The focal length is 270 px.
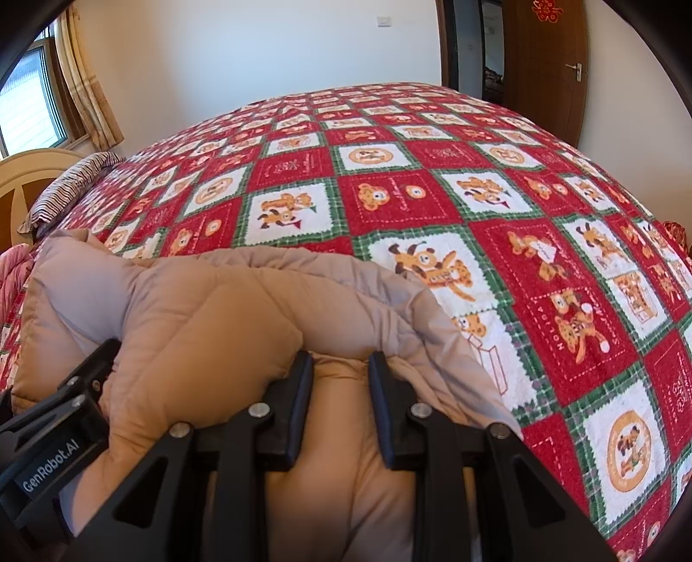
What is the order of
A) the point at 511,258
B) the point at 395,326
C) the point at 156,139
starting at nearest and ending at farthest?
the point at 395,326, the point at 511,258, the point at 156,139

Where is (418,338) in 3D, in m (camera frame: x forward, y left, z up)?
(0.114, -0.036, -0.020)

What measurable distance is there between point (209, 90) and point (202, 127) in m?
1.009

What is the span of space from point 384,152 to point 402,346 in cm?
26.1

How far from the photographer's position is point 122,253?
25.2 centimetres

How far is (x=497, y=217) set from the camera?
18.8cm

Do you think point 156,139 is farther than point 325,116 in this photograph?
Yes

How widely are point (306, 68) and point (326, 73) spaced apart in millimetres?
151

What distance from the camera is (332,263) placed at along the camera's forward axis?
14.3 centimetres

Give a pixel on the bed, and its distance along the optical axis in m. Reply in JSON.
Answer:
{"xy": [432, 182], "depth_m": 0.231}

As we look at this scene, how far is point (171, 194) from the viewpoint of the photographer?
1.075ft

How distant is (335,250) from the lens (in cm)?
18.4

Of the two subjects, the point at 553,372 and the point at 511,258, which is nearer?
the point at 553,372

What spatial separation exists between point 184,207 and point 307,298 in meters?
0.257

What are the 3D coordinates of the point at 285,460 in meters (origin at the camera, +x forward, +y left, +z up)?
(0.062, 0.015, -0.046)

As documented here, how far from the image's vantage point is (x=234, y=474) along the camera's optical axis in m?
0.049

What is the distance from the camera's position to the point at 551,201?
19.5 centimetres

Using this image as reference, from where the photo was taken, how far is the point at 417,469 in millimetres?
64
